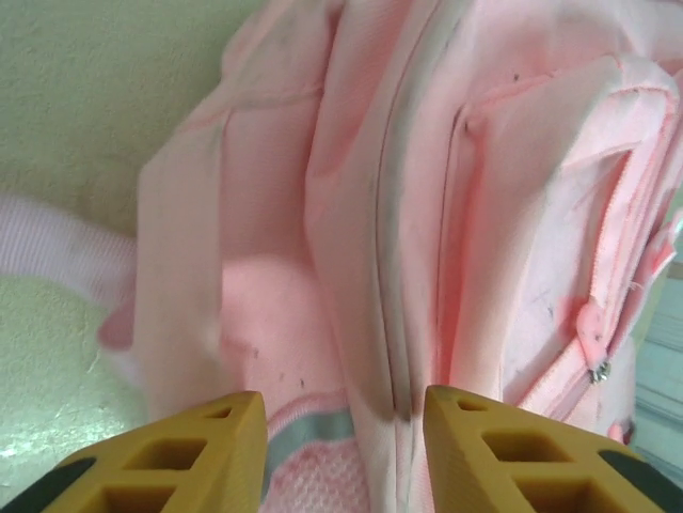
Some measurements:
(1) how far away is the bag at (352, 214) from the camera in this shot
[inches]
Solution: Somewhere near 3.9 in.
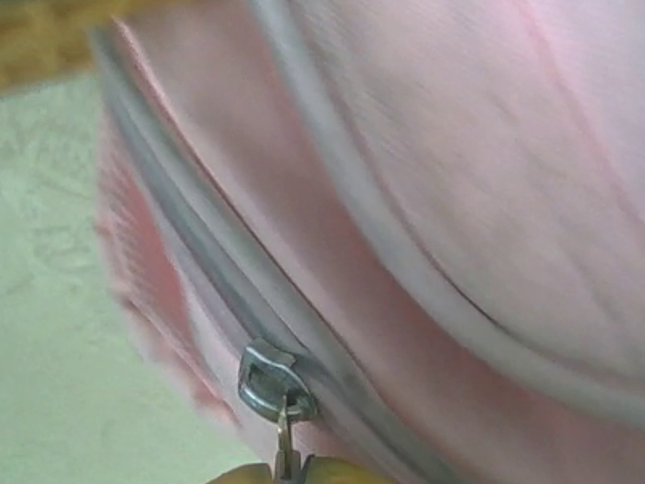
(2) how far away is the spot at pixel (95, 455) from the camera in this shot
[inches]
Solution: Somewhere near 10.5 in.
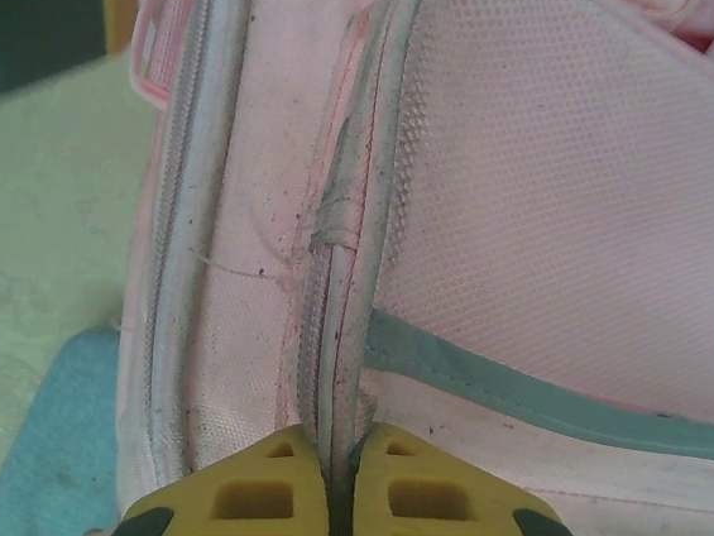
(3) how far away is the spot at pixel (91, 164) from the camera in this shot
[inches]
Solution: Somewhere near 9.7 in.
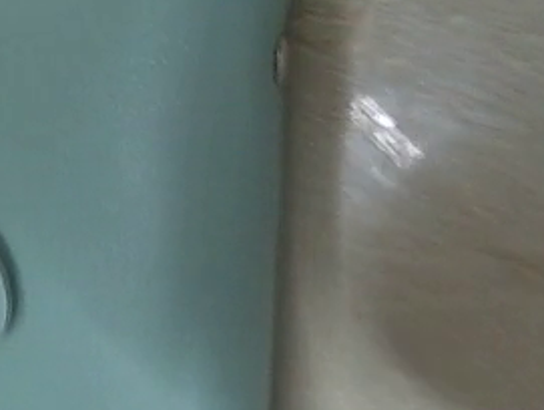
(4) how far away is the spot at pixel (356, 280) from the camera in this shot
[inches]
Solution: Somewhere near 4.4 in.
